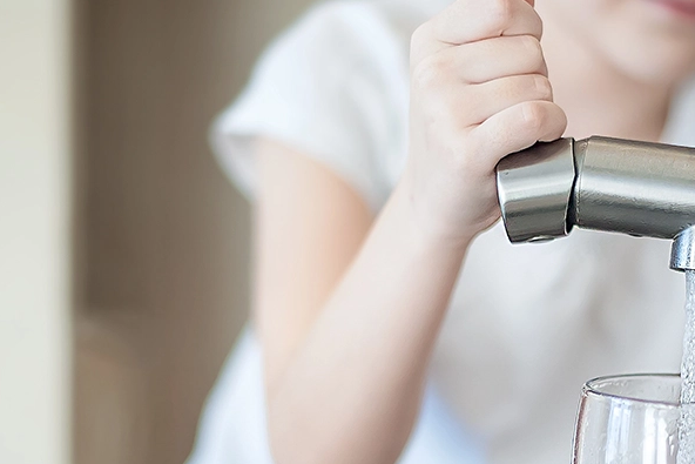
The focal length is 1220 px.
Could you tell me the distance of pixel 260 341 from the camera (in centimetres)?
101

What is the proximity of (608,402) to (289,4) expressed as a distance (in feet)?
5.95

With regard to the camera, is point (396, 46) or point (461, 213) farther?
point (396, 46)

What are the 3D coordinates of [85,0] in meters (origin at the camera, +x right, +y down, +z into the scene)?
(-0.48, -0.42, 2.22)

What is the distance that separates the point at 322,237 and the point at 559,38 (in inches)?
11.1

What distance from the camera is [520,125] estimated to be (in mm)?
489

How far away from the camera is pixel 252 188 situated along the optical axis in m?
1.15

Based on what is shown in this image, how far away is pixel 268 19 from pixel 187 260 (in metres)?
0.47

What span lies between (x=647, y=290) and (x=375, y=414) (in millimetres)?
479

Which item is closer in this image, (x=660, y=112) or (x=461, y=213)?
(x=461, y=213)

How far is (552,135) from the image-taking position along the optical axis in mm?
493

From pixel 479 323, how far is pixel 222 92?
1269 millimetres

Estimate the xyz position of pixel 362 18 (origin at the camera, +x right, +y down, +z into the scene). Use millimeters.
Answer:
(13, -196, 1128)

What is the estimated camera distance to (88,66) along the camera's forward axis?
7.35ft

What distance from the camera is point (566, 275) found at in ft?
3.61

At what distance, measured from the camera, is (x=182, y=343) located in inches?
90.4

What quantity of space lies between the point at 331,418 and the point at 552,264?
0.39m

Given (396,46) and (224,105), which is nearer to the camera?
(396,46)

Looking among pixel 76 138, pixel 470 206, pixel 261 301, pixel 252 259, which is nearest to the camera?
pixel 470 206

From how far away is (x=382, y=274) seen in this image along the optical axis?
2.22ft

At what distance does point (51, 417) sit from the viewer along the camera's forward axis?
1.77 metres

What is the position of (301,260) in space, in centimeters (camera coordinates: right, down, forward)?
(-4, 2, 97)

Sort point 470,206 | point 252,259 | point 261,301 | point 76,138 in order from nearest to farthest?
point 470,206
point 261,301
point 76,138
point 252,259
